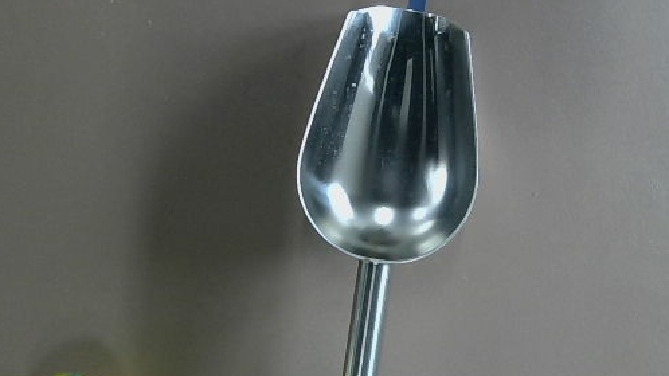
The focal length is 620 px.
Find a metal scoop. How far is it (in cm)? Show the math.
Position in the image: (388, 145)
Edges: (312, 224), (461, 224)
Size in the image = 461 - 312 = 149 px
True size ~ 8.1 cm
Depth = focal length * true size / size in the image = 620 * 8.1 / 149 = 33.7 cm
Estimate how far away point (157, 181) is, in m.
0.380
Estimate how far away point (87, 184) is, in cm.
38.0
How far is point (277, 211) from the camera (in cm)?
38.1
